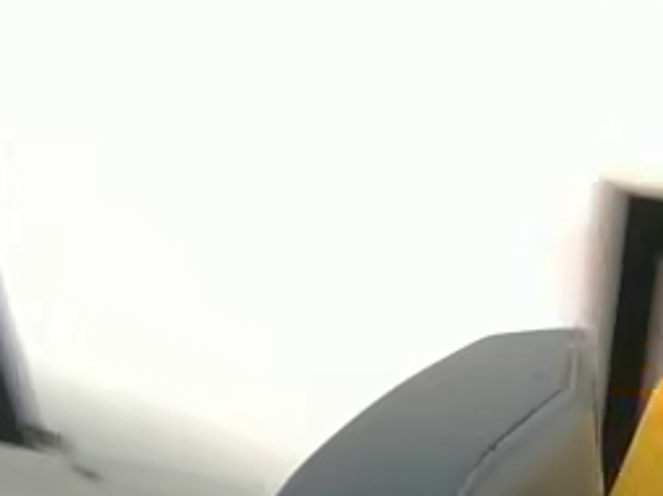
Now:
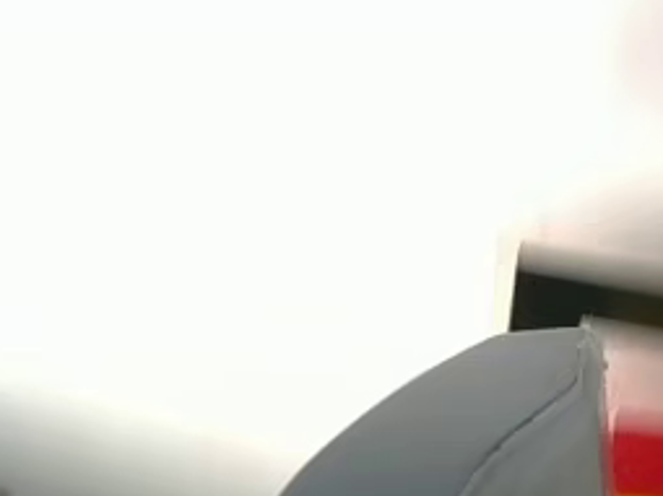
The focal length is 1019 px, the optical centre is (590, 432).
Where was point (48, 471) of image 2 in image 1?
[131, 442]
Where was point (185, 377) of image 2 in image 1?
[267, 336]
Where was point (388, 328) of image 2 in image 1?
[476, 271]
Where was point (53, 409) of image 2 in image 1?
[134, 375]
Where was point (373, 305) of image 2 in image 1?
[459, 246]
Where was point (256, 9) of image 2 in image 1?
out of view
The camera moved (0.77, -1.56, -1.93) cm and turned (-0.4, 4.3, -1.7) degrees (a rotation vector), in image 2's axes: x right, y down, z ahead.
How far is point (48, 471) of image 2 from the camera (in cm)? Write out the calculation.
Match in image 1: (131, 442)
Lens distortion: small
Without the rotation = (131, 442) rotated by (0.4, -4.3, 1.7) degrees = (36, 420)
Disparity in y = 420 - 471 = -51 px
Pixels from centre = 420 - 432 = -12 px
Depth = (focal length * move down - pixels from centre * move ahead) / disparity = (1019 * (-1.56) - (-12) * (-1.93)) / (-51) = (-1589.64 - 23.16) / (-51) = -1612.8 / (-51) = 31.6 cm
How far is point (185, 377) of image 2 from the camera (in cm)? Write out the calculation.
Match in image 1: (267, 336)
Lens distortion: small
Without the rotation = (267, 336) rotated by (0.4, -4.3, 1.7) degrees = (184, 315)
Disparity in y = 315 - 377 = -62 px
Pixels from centre = 315 - 432 = -117 px
Depth = (focal length * move down - pixels from centre * move ahead) / disparity = (1019 * (-1.56) - (-117) * (-1.93)) / (-62) = (-1589.64 - 225.81) / (-62) = -1815.45 / (-62) = 29.3 cm
